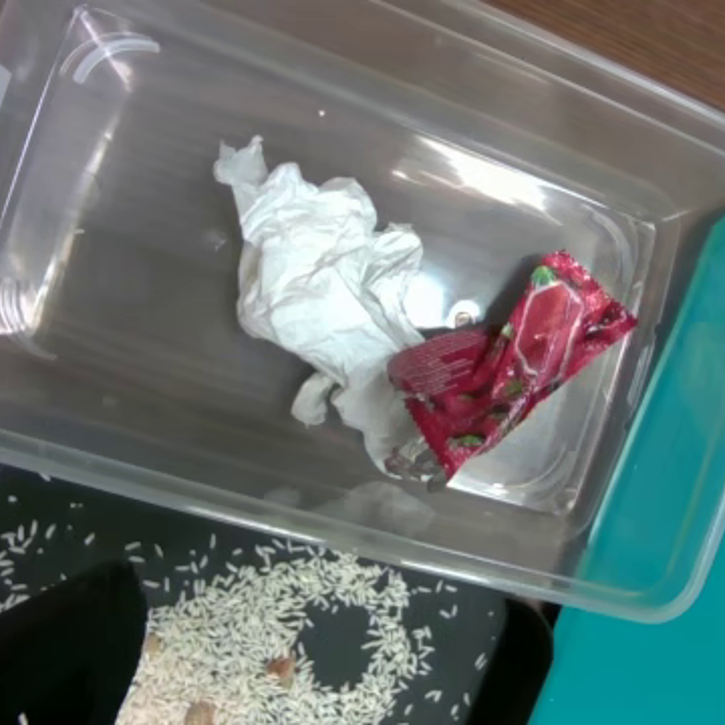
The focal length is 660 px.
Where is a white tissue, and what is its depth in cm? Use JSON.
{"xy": [325, 270], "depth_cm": 26.1}
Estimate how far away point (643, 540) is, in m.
0.28
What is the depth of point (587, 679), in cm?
34.5
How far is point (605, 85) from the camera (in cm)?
23.4
